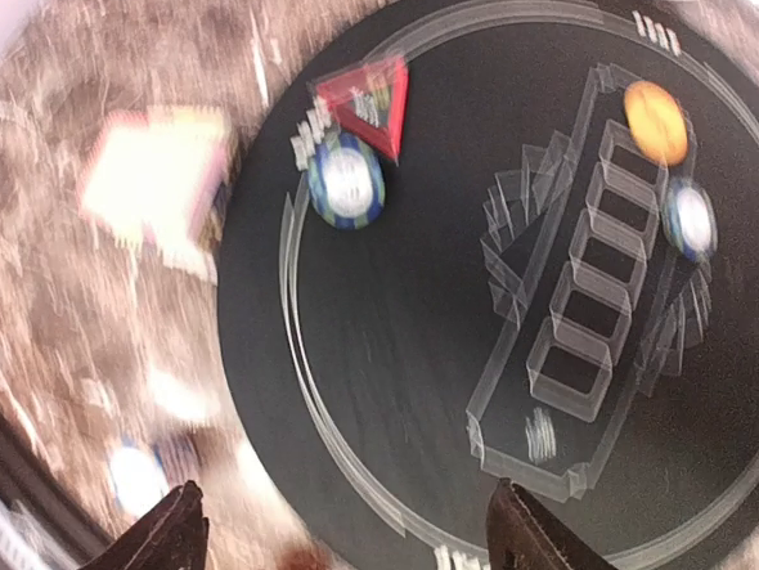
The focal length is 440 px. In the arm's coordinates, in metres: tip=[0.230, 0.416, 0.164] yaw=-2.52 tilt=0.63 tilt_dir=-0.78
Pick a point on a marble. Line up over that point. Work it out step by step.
Marble: pixel (88, 337)
Spot straight below the gripper: (379, 425)
Offset right in the picture ≈ -0.204 m
Offset up in the picture ≈ 0.048 m
Picture right, in the arm's axes = (cos(yaw), sin(yaw)) = (cos(-2.52), sin(-2.52)) = (-0.813, -0.582)
Picture up, in the arm's axes = (-sin(yaw), cos(yaw)) = (0.582, -0.813)
Move = offset right × picture right + offset up × picture up = -0.204 × (-0.813, -0.582) + 0.048 × (0.582, -0.813) = (0.194, 0.080) m
Goal = tip + move = (0.230, 0.416) + (0.194, 0.080) = (0.424, 0.496) m
Length of the move = √(0.194² + 0.080²) = 0.210 m
Lined up before the move (within 0.02 m)? 0.210 ≥ 0.02, so no
